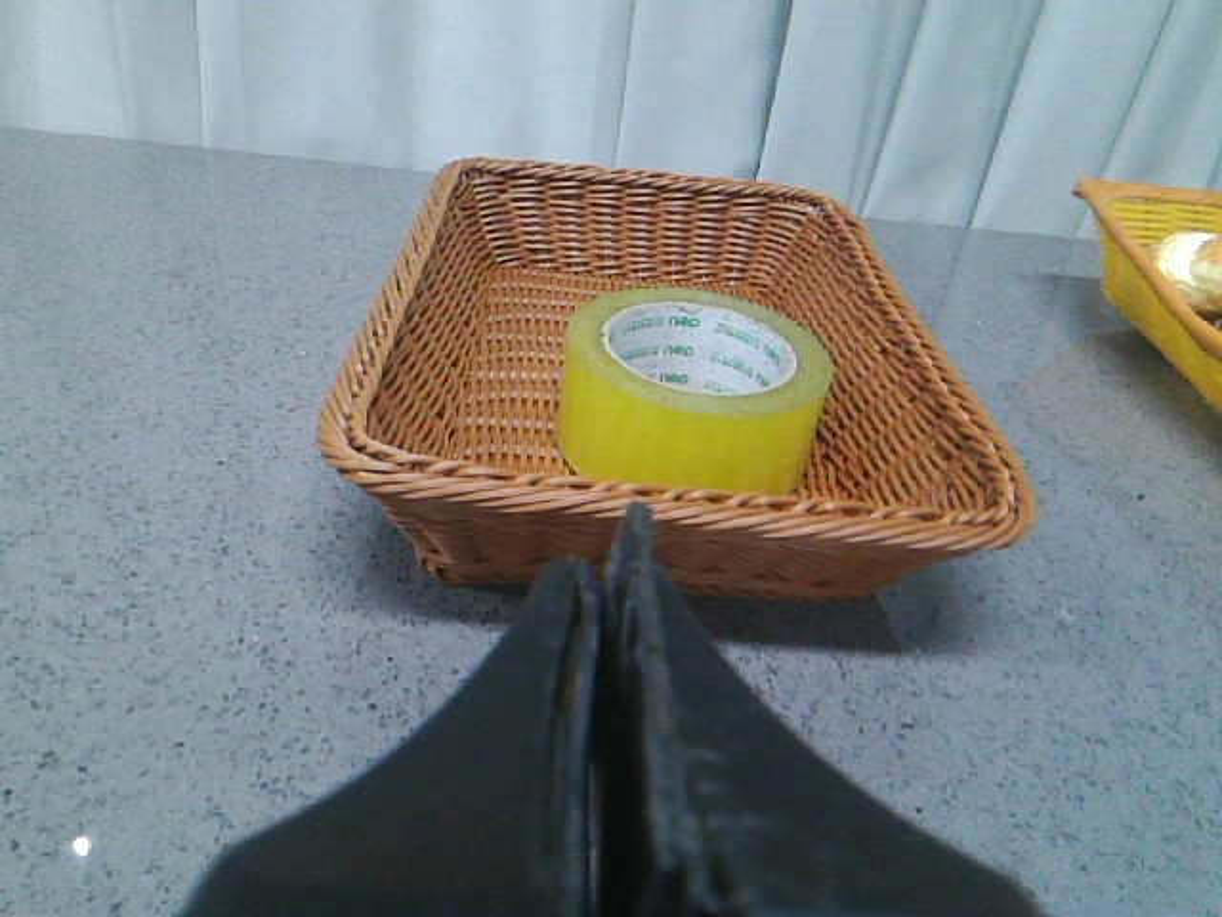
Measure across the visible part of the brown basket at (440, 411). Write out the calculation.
Physical size ≈ 24.3 cm
Edge pixels: (341, 365), (971, 395)
Apparent size = √((971 - 341)² + (395 - 365)²) = 631 px
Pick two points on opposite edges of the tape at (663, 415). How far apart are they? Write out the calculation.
Physical size ≈ 10.2 cm
Edge pixels: (564, 377), (823, 400)
Apparent size = √((823 - 564)² + (400 - 377)²) = 260 px
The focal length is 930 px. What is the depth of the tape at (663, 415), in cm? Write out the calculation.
Distance = focal length · physical size / apparent size = 930 · 10.2 / 260 = 36.5 cm
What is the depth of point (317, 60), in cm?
69.3
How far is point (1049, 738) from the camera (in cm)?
31.2
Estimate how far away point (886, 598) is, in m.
0.36
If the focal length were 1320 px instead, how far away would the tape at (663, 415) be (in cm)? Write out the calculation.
Distance = focal length · physical size / apparent size = 1320 · 10.2 / 260 = 51.8 cm
